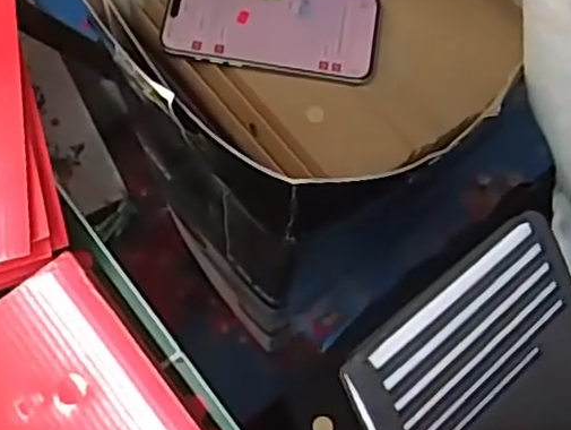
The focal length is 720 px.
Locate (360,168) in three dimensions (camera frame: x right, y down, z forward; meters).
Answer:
(0.053, -0.033, 0.511)

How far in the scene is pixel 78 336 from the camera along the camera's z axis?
0.366 meters

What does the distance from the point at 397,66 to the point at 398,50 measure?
0.014 meters

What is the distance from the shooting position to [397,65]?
54.4 cm

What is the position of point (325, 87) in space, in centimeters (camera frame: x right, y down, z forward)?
(2.9, -9.4, 52.6)

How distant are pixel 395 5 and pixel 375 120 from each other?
0.099 m

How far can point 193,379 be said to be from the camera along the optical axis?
38.6cm

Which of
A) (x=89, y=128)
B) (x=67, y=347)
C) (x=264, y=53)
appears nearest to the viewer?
(x=67, y=347)

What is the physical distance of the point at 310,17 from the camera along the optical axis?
529 millimetres

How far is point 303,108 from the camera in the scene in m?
0.521

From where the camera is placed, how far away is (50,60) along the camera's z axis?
3.612 ft

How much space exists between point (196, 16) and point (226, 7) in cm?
2.4

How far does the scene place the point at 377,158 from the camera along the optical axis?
1.689 ft

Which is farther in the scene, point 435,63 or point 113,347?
point 435,63

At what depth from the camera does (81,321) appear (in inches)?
14.48

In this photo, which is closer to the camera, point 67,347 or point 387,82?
point 67,347

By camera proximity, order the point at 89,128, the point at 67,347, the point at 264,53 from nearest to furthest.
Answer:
1. the point at 67,347
2. the point at 264,53
3. the point at 89,128

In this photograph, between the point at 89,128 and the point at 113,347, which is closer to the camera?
the point at 113,347

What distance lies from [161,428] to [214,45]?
276 mm

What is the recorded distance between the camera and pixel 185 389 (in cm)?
38.1

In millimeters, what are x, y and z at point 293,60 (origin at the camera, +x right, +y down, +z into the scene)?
(6, -112, 519)

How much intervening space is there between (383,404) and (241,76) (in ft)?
1.013

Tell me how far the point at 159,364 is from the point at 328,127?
220 millimetres
